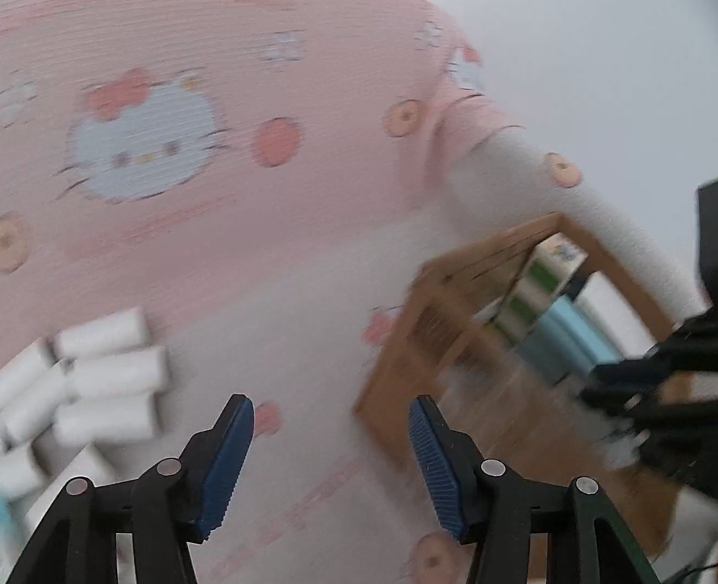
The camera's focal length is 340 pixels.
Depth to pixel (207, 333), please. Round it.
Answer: 35 centimetres from the camera.
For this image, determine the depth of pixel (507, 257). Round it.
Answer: The depth is 29 centimetres.
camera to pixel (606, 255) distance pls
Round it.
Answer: Maybe 32 centimetres.
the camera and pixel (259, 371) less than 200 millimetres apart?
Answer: No
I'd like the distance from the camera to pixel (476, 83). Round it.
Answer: Its depth is about 45 centimetres.
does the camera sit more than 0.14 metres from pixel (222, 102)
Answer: Yes
